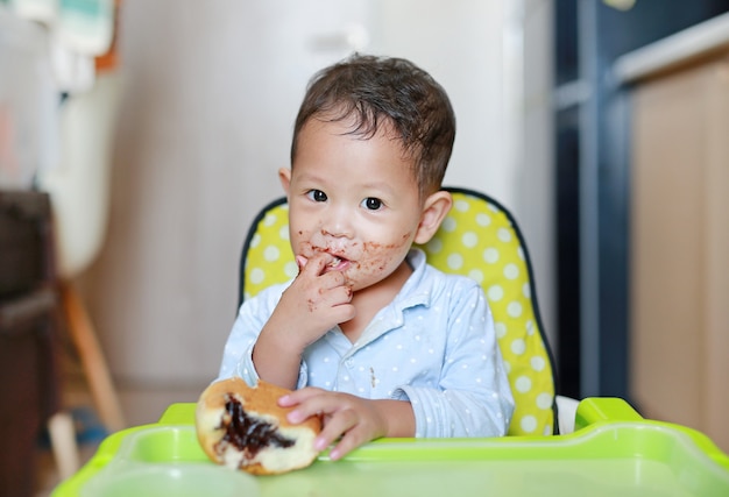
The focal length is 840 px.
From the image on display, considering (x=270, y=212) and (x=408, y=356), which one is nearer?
(x=408, y=356)

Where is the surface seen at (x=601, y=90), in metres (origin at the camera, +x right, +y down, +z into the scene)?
(0.62, -0.41, 2.19)

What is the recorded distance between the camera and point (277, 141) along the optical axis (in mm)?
3029

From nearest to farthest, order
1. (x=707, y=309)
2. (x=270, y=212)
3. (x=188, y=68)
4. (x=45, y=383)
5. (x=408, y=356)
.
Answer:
1. (x=408, y=356)
2. (x=270, y=212)
3. (x=707, y=309)
4. (x=45, y=383)
5. (x=188, y=68)

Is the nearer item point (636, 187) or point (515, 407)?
point (515, 407)

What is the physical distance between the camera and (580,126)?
7.59ft

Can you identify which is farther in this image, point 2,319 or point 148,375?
point 148,375

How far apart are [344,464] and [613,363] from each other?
1.65 metres

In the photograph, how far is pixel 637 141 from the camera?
6.98 feet

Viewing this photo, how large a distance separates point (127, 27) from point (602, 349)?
77.2 inches

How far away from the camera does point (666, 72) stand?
6.29ft

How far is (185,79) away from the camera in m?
3.00

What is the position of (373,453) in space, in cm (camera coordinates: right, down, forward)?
(1, 18, 72)

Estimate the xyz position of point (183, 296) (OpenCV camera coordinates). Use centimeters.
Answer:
(-66, 17, 306)

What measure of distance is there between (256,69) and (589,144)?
133 centimetres

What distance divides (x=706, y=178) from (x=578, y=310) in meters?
0.76

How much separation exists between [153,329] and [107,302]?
0.19m

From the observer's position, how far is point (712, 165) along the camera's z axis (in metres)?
1.69

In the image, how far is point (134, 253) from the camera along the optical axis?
3.03m

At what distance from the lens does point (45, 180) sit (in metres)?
2.06

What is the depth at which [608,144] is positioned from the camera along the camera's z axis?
2.20 m

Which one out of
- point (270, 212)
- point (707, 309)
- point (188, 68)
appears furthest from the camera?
point (188, 68)

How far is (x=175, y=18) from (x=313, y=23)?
50cm
